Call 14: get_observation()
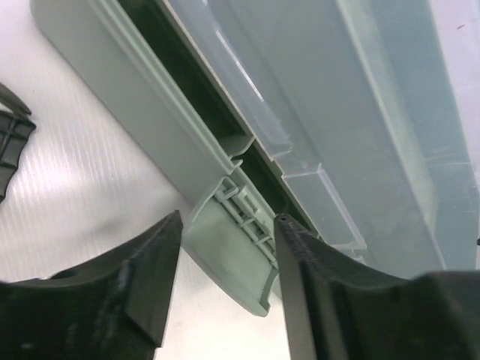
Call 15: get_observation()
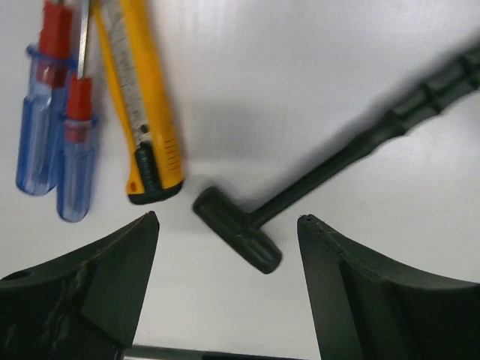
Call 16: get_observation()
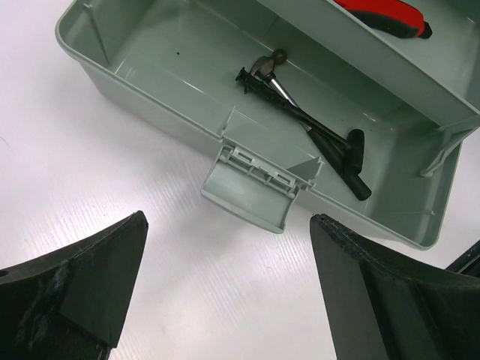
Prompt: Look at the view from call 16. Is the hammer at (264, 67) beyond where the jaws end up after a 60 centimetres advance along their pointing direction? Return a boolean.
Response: false

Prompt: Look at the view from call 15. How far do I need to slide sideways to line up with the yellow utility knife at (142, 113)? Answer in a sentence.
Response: Lining my fingers up with the yellow utility knife at (142, 113) takes a sideways move of 4.9 centimetres to the left.

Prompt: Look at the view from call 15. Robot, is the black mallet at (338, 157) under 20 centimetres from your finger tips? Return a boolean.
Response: true

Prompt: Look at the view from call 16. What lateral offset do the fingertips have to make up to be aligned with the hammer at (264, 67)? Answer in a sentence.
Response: The arm's lateral step to align the jaws with the hammer at (264, 67) is 3.7 centimetres to the right.

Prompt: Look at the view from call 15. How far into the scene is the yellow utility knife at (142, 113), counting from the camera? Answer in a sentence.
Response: The distance between the camera and the yellow utility knife at (142, 113) comes out to 16.5 centimetres.

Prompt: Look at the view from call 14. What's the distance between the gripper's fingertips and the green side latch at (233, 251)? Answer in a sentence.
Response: The gap between the jaw tips and the green side latch at (233, 251) is about 5.4 centimetres.

